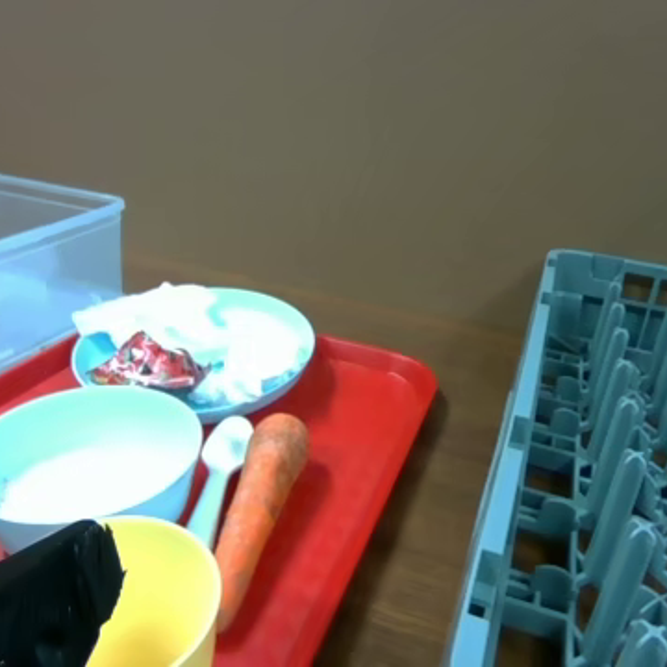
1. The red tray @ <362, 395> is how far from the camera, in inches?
~19.0 in
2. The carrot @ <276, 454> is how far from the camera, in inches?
~13.8 in
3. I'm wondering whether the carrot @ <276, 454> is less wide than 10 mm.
No
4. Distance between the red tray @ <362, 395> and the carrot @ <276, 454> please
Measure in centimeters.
~14.1 cm
